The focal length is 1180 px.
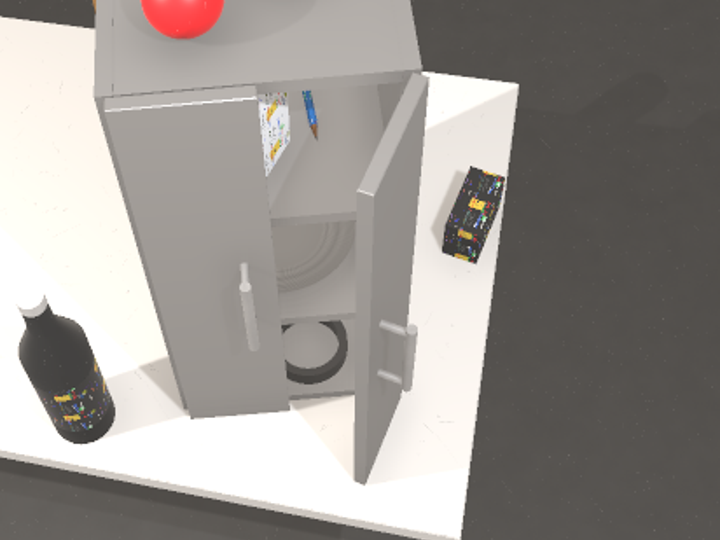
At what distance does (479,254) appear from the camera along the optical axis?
154.3cm

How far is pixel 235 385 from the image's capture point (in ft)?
4.454

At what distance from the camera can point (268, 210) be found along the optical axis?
1048mm

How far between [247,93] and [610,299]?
5.718 feet

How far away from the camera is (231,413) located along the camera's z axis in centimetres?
142.5

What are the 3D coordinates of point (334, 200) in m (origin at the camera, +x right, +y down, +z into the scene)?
(-0.024, -0.065, 1.099)

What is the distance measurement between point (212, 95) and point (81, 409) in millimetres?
556

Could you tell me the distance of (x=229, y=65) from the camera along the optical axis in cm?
92.4

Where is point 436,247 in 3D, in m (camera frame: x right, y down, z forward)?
(0.099, -0.030, 1.556)

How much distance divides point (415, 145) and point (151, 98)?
0.217 meters

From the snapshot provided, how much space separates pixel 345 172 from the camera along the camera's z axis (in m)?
1.115

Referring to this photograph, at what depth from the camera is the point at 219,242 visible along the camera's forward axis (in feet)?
3.561

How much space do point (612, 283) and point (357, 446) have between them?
1.372m

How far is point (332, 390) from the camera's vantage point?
4.715ft

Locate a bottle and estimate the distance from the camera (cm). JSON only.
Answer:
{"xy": [63, 369], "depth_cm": 125.0}

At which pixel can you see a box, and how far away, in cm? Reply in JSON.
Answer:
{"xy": [472, 215], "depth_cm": 149.9}
